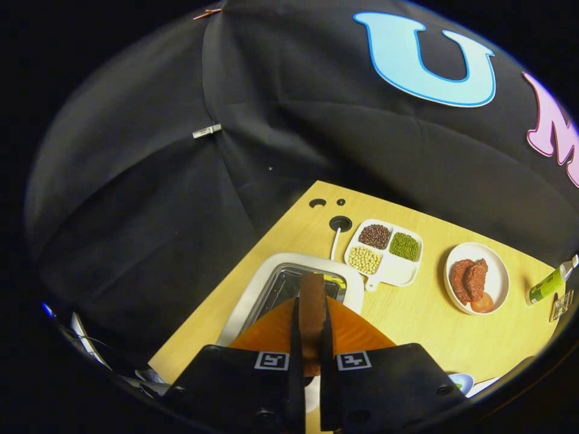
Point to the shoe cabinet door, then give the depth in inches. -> Not found
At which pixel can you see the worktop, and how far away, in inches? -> (405, 313), 10.8 inches
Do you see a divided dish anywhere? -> Yes
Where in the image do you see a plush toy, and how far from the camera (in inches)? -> No plush toy visible
